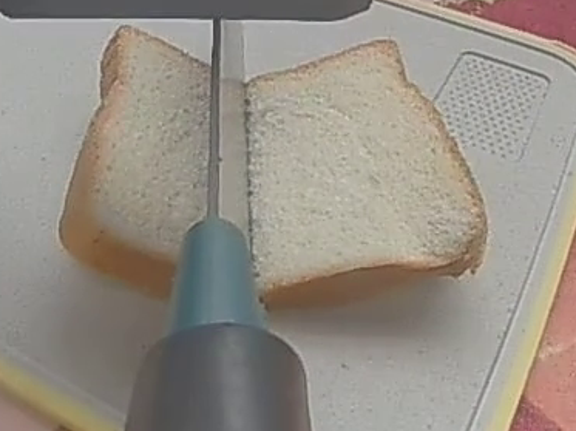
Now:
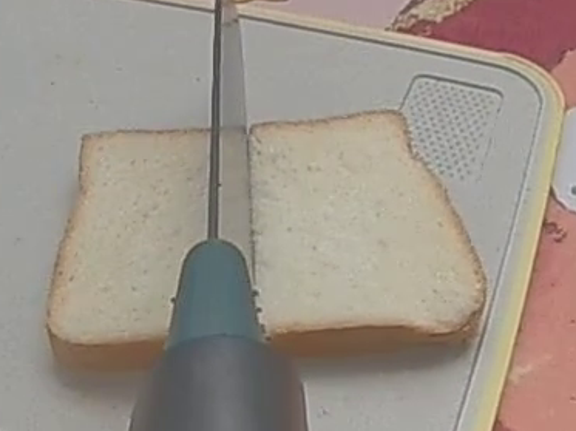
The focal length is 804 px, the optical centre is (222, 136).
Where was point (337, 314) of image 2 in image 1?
[371, 264]
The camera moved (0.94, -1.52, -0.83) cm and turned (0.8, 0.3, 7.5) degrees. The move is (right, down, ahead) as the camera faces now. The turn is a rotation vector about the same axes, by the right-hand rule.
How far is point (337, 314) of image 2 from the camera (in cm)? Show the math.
Match in image 1: (371, 264)
Lens distortion: small
With the camera's turn undone = (371, 264) rotated by (-0.8, -0.3, -7.5) degrees = (383, 255)
Disparity in y = 255 − 314 = -59 px
Pixels from centre = 255 − 136 = 119 px
Depth = (focal length × move down − pixels from centre × move ahead) ÷ disparity = (804 × (-1.52) − 119 × (-0.83)) ÷ (-59) = (-1222.08 − (-98.77)) ÷ (-59) = -1123.31 ÷ (-59) = 19.0 cm
